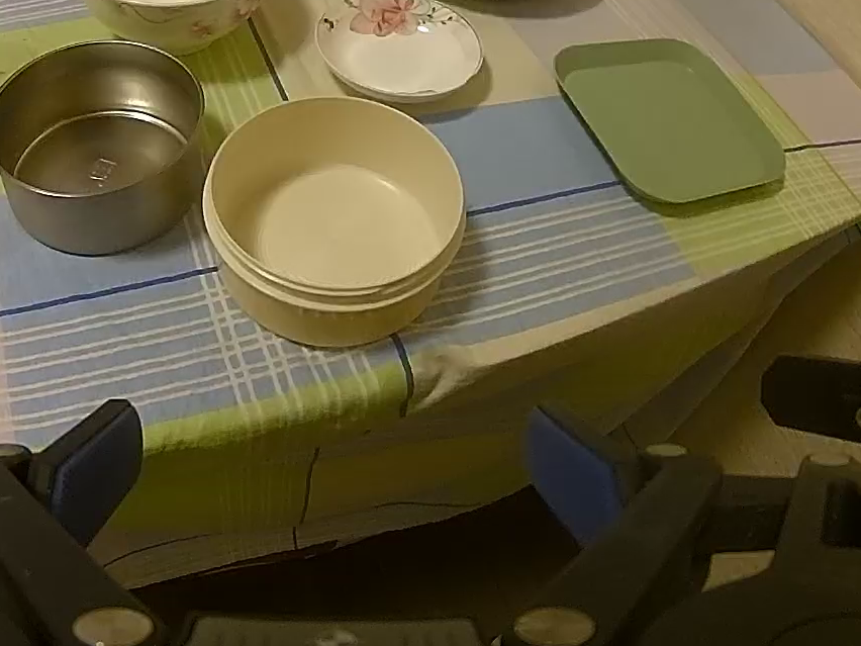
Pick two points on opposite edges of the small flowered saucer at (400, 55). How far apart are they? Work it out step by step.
Physical size: about 10.7 cm
Edges: (316, 27), (481, 68)
Size in pixels = sqrt((481 - 316)^2 + (68 - 27)^2) = 170 px
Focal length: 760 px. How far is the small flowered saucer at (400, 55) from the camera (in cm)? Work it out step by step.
Depth = focal length * physical size / size in pixels = 760 * 10.7 / 170 = 47.8 cm
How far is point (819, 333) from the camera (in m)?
0.627
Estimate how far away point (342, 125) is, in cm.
38.4
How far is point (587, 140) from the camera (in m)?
0.447
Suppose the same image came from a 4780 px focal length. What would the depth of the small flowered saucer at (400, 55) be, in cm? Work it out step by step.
Depth = focal length * physical size / size in pixels = 4780 * 10.7 / 170 = 300.9 cm
